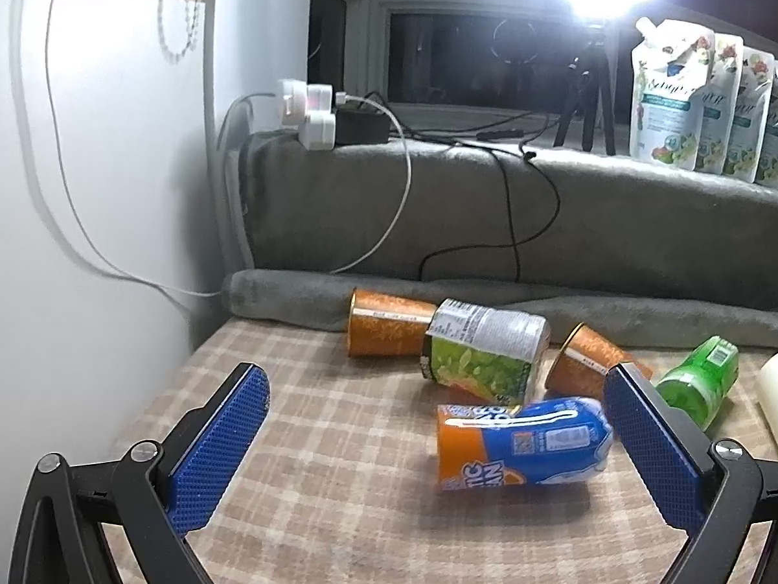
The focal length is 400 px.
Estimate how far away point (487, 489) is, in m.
0.257
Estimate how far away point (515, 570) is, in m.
0.191
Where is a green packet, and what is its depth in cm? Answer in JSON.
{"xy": [486, 352], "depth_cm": 31.3}
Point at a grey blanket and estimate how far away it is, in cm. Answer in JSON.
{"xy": [309, 300], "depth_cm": 42.8}
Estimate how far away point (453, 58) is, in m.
1.097
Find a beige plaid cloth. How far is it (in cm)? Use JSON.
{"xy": [331, 514], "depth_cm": 22.6}
